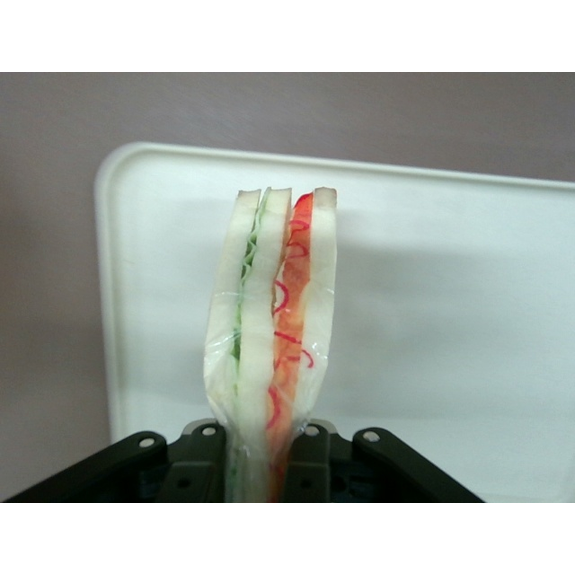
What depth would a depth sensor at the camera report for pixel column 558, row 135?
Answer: 21.3 cm
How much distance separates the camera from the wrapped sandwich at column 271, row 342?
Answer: 12.2 cm
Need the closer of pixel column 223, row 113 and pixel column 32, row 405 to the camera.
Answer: pixel column 223, row 113
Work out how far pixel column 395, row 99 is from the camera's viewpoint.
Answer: 21.1 cm
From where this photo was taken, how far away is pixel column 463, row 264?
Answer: 23.5 cm
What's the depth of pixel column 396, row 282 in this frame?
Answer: 23.9 cm
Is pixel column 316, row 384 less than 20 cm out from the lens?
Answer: yes
